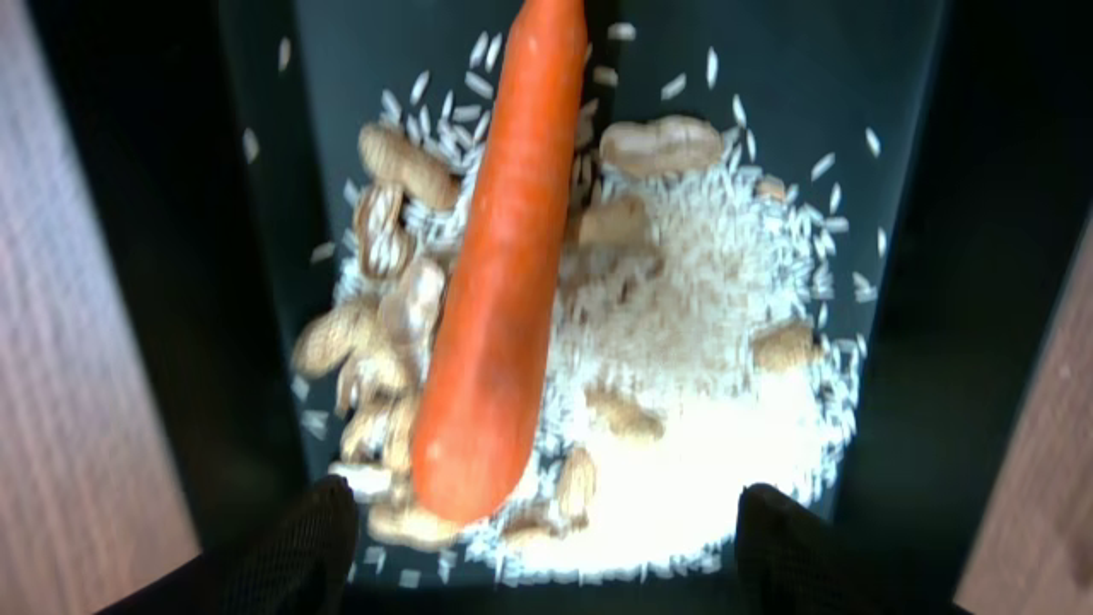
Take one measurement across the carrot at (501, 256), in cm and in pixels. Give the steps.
True span ~ 2.2 cm
Opposite edges: (463, 248), (558, 270)
Span in the image = sqrt((558 - 463)**2 + (270 - 248)**2) = 98 px
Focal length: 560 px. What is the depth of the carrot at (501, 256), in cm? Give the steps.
Distance from the camera = focal length * true span / span in the image = 560 * 2.2 / 98 = 12.6 cm
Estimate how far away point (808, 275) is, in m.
0.148
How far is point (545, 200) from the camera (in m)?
0.122
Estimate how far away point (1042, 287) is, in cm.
11.1
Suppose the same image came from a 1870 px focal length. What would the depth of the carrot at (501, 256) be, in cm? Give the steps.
Distance from the camera = focal length * true span / span in the image = 1870 * 2.2 / 98 = 42.0 cm
